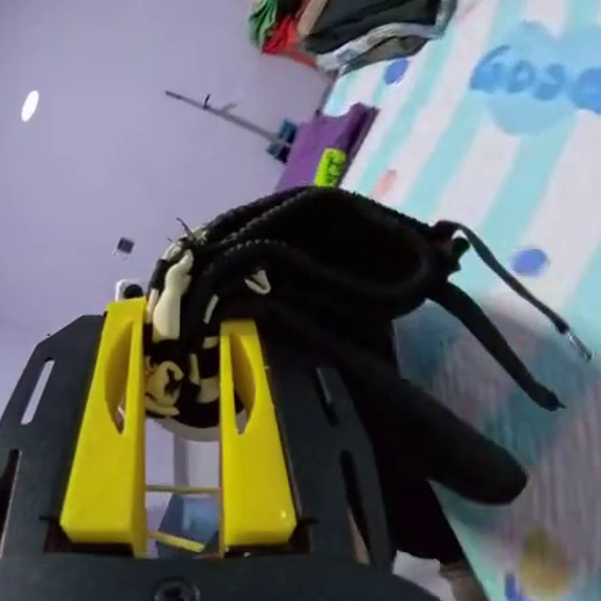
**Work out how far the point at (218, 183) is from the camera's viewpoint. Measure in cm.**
280.1 cm

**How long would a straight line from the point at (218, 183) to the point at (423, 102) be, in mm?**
2400 mm

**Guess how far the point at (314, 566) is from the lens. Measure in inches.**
2.0 in

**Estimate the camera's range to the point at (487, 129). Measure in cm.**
47.8 cm

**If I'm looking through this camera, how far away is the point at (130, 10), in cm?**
214.2 cm

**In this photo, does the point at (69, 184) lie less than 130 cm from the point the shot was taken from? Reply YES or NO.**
NO

